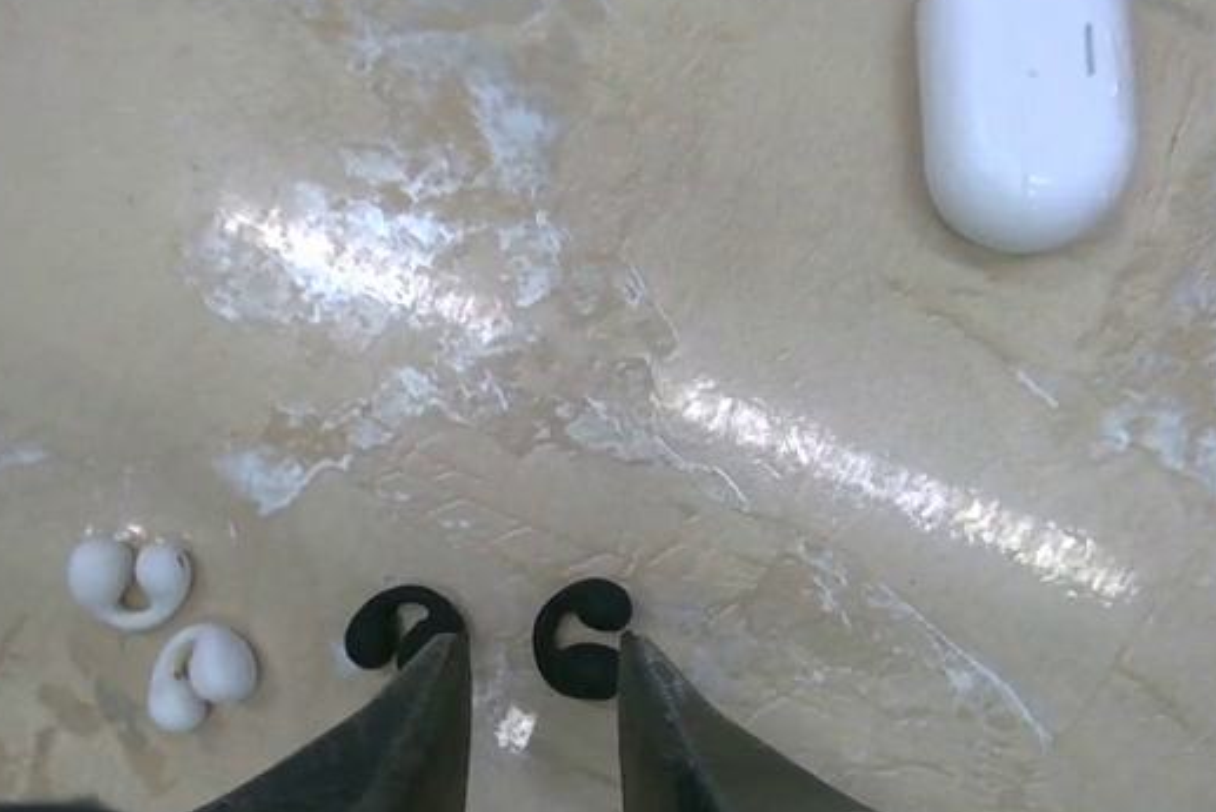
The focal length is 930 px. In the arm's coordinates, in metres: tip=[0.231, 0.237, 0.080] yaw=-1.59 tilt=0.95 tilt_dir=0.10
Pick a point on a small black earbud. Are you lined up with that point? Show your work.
Small black earbud: pixel (582, 669)
Where the gripper would land if it went straight down: (585, 641)
Error right in the picture ≈ 0.000 m
Error up in the picture ≈ -0.006 m
Picture right, in the arm's axes = (cos(yaw), sin(yaw)) = (cos(-1.59), sin(-1.59)) = (-0.019, -1.000)
Picture up, in the arm's axes = (-sin(yaw), cos(yaw)) = (1.000, -0.019)
Move = error right · picture right + error up · picture up = 0.000 · (-0.019, -1.000) + (-0.006) · (1.000, -0.019) = (-0.006, 0.000) m
Target = tip + move = (0.231, 0.237) + (-0.006, 0.000) = (0.225, 0.237) m
Length of the move = √((-0.006)² + 0.000²) = 0.006 m
Lined up (within 0.02 m)? 0.006 < 0.02, so yes
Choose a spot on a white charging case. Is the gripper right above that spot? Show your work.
White charging case: pixel (1026, 45)
Where the gripper would land if it went straight down: (585, 641)
Error right in the picture ≈ 0.090 m
Error up in the picture ≈ 0.117 m
Picture right, in the arm's axes = (cos(yaw), sin(yaw)) = (cos(-1.59), sin(-1.59)) = (-0.019, -1.000)
Picture up, in the arm's axes = (-sin(yaw), cos(yaw)) = (1.000, -0.019)
Move = error right · picture right + error up · picture up = 0.090 · (-0.019, -1.000) + 0.117 · (1.000, -0.019) = (0.115, -0.092) m
Target = tip + move = (0.231, 0.237) + (0.115, -0.092) = (0.346, 0.145) m
Length of the move = √(0.115² + (-0.092)²) = 0.147 m
Lined up (within 0.02 m)? 0.147 ≥ 0.02, so no
